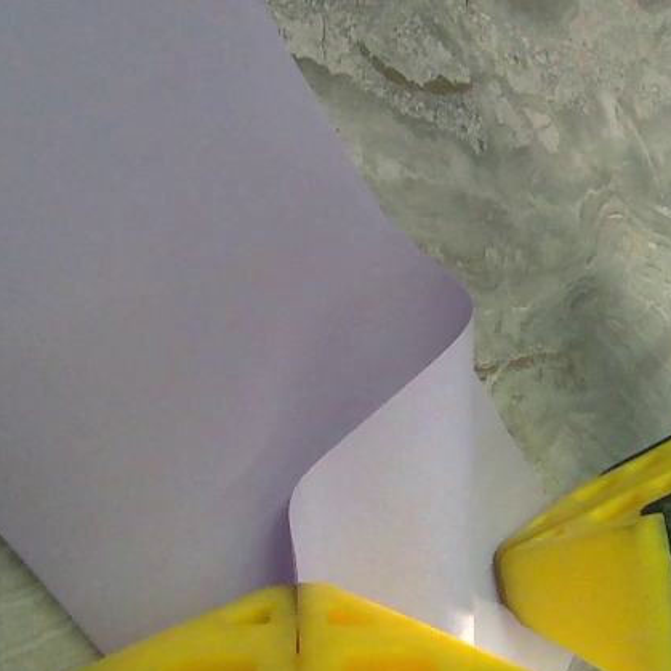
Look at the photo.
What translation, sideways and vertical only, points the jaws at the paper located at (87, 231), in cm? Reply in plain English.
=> Before approaching the paper located at (87, 231), the arm must first move 3.2 cm to the left and 5.1 cm up.
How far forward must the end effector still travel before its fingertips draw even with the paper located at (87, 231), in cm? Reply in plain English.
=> The remaining forward travel before the fingers are even with the paper located at (87, 231) is 2.9 cm.
